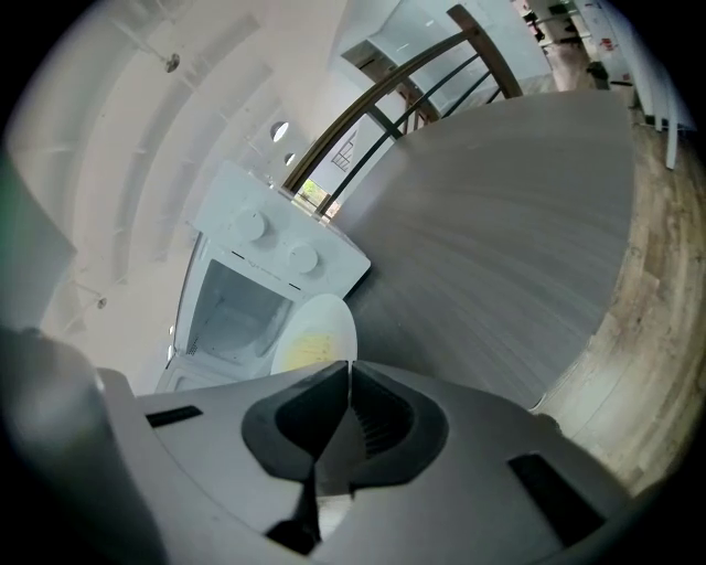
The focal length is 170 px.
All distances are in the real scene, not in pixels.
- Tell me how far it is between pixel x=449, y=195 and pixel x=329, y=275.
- 227 mm
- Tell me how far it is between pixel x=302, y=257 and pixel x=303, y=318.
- 84 mm
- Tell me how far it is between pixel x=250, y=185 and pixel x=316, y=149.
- 743 mm
